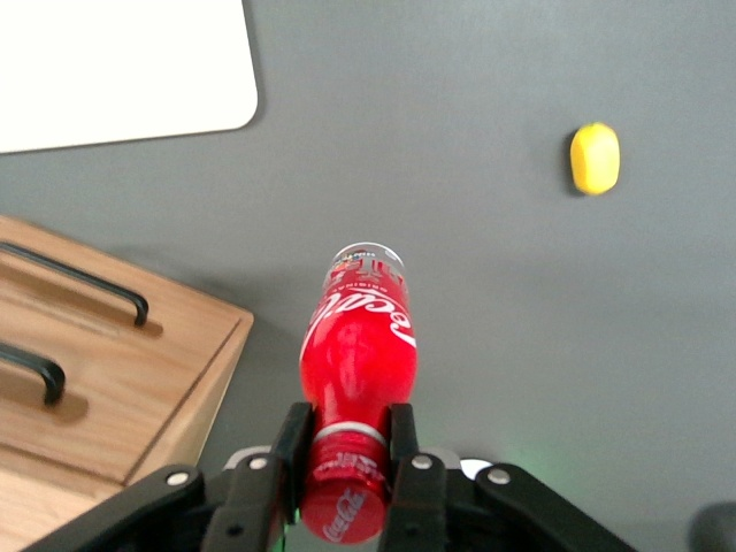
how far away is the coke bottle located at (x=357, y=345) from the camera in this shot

17.4 centimetres

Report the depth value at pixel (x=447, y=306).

60.9 centimetres

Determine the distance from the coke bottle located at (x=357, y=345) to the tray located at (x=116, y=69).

51.0 centimetres

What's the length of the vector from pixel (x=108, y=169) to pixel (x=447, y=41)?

43.3 centimetres

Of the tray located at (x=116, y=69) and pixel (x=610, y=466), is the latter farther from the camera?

Yes

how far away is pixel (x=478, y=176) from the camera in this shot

55.2 centimetres

